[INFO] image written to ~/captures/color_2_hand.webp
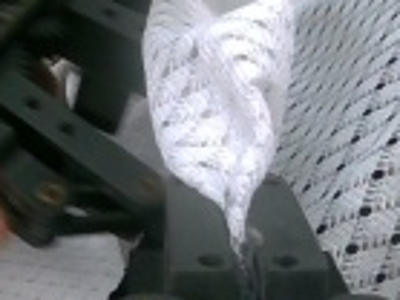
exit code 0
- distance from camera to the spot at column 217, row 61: 13.4 cm.
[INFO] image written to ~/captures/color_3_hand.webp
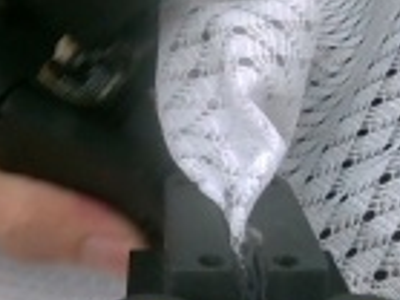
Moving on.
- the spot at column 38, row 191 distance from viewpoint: 14.1 cm.
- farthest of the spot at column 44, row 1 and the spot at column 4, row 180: The spot at column 4, row 180.
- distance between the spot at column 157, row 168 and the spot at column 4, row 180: 4.3 cm.
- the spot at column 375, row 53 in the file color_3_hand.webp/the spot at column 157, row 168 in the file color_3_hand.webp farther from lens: The spot at column 375, row 53 in the file color_3_hand.webp.
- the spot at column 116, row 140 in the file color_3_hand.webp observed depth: 13.2 cm.
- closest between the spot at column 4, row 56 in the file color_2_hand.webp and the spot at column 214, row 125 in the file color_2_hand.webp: The spot at column 214, row 125 in the file color_2_hand.webp.
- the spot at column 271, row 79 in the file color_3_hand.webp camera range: 13.8 cm.
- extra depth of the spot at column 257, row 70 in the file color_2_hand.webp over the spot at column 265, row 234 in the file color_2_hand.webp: 3.8 cm.
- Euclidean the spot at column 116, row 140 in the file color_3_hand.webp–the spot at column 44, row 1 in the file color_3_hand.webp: 3.2 cm.
